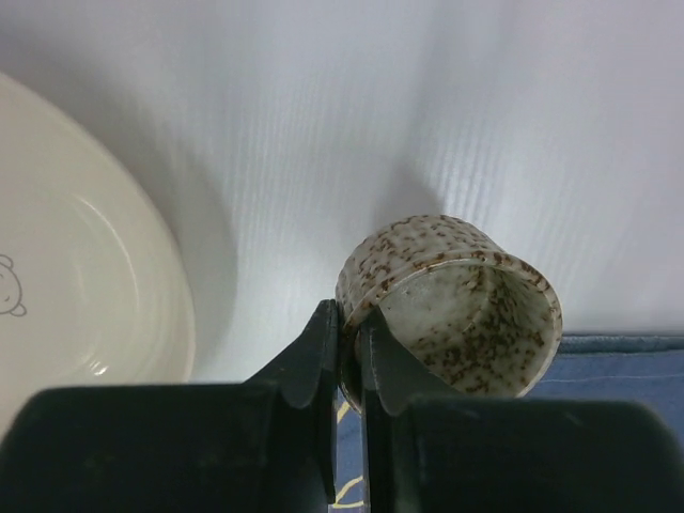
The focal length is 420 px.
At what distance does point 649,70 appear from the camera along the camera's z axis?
0.16 metres

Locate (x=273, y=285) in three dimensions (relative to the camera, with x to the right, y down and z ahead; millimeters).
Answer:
(-34, 13, 189)

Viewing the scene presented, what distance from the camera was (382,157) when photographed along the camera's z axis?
169 mm

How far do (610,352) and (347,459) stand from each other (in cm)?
17.9

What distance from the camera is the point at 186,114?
0.510 feet

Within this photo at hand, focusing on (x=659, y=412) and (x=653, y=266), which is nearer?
(x=653, y=266)

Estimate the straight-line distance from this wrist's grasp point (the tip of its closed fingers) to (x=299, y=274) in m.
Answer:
0.05

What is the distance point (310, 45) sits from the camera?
0.15m

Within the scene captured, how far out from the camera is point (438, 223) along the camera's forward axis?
136mm

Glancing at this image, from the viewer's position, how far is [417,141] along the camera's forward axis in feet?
0.55

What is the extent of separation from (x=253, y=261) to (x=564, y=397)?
0.16m

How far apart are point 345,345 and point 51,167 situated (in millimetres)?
139

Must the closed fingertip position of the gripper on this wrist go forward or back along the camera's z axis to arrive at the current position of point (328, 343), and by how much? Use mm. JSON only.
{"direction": "back", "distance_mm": 48}

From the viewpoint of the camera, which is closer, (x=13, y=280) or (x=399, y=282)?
(x=399, y=282)

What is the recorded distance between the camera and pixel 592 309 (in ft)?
0.69

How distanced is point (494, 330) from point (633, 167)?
0.323ft

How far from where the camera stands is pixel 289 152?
0.540 feet

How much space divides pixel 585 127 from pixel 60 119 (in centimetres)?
20.4

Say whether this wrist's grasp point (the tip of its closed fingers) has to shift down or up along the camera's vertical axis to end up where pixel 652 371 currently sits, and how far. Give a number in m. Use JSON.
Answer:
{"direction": "down", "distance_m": 0.045}

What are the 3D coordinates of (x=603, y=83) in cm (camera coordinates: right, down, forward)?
(10.1, -6.9, 16.3)

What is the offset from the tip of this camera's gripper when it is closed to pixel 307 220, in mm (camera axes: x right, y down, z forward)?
(-18, -35, 28)

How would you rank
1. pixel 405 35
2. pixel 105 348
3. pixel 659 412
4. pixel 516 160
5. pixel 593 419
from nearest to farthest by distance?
pixel 593 419
pixel 405 35
pixel 516 160
pixel 105 348
pixel 659 412

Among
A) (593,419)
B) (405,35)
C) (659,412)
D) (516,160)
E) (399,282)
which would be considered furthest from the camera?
(659,412)

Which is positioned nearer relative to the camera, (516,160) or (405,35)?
(405,35)

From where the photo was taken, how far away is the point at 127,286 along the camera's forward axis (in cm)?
18.3

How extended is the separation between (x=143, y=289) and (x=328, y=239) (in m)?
0.09

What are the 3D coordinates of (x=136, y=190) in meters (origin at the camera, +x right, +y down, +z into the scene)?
(-0.084, -0.026, 0.165)
